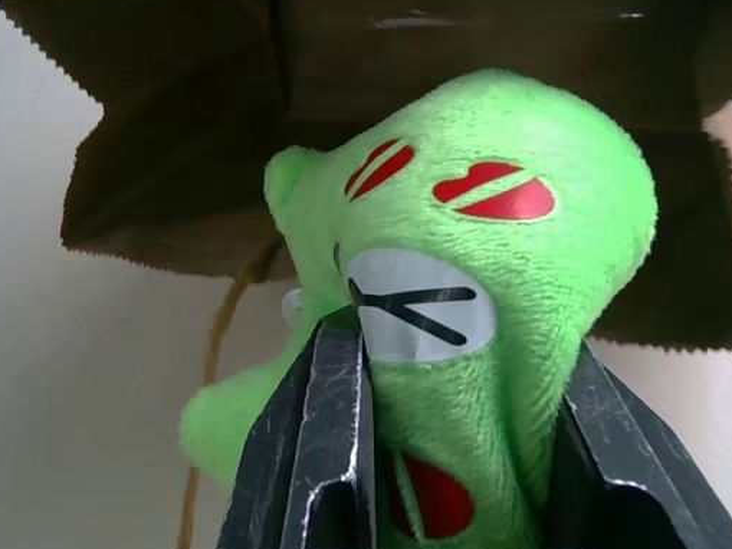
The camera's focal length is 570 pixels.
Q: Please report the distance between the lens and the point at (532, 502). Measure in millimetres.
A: 68 millimetres.
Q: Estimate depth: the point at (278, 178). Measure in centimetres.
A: 12.9 centimetres.
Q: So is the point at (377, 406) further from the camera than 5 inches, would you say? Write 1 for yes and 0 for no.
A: 0
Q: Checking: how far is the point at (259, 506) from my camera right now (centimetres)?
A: 5.9 centimetres.
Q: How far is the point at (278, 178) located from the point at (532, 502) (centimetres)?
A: 8.7 centimetres.
